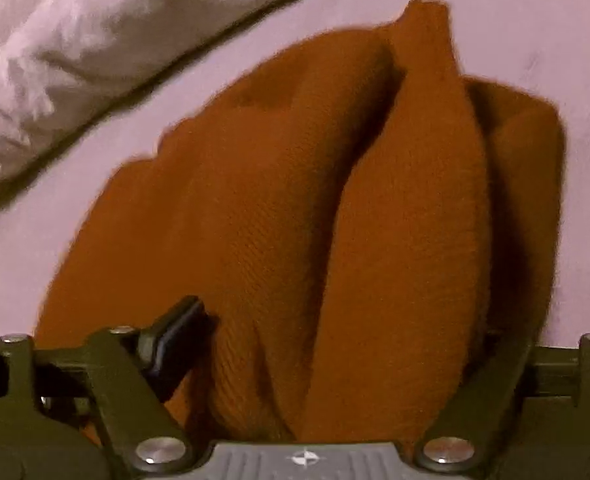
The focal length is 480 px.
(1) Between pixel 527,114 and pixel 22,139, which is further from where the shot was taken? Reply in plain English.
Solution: Looks like pixel 22,139.
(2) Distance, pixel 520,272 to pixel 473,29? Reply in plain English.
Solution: Straight line: 0.137 m.
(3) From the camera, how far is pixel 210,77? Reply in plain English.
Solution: I'd estimate 0.365 m.
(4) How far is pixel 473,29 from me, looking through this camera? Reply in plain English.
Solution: 0.206 m or so.
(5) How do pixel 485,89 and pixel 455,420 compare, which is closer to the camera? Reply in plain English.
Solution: It's pixel 455,420.
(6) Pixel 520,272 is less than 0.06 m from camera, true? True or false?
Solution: false
